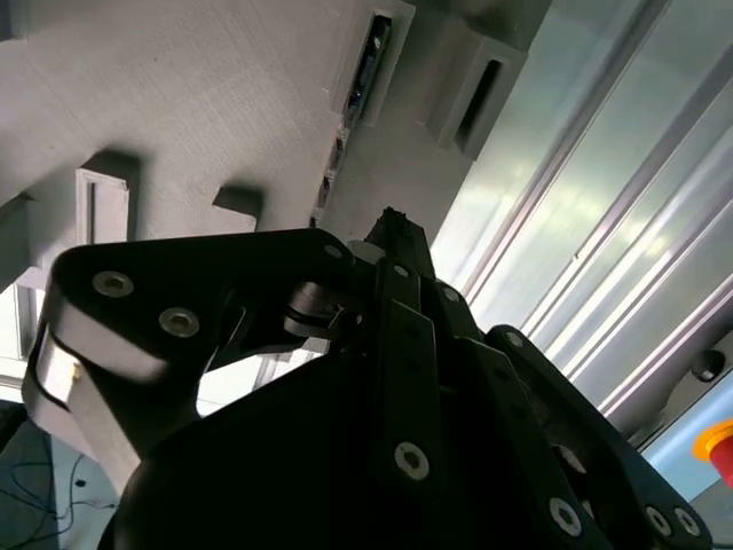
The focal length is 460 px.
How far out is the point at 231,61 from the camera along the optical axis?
0.497 feet

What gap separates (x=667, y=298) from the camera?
0.23 metres

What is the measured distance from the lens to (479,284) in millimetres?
217

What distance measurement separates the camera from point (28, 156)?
167 millimetres

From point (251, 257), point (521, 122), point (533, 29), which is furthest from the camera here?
point (521, 122)

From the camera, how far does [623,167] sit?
0.18 m

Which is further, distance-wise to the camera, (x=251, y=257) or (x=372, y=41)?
(x=372, y=41)

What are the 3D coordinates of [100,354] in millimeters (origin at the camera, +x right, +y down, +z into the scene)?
(-43, 13, 73)

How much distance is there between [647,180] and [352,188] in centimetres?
12.4

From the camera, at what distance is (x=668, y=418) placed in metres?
0.24

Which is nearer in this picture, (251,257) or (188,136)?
(251,257)

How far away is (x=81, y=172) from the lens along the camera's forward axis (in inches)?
6.25

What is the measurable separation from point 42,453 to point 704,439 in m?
2.07

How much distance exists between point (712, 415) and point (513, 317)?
104 millimetres

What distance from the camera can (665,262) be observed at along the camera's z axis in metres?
0.21

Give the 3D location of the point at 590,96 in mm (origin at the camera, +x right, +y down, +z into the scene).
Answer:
(84, -65, 168)

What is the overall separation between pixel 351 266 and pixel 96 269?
2.34 inches

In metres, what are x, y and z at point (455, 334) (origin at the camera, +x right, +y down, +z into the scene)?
(0.022, 0.015, 0.111)

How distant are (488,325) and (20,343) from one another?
0.24 meters

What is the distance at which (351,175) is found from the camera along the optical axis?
17.7 cm

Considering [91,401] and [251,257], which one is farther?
[251,257]

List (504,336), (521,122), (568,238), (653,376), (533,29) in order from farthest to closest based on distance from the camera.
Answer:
(653,376) → (568,238) → (521,122) → (533,29) → (504,336)

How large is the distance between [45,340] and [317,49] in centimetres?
12.0
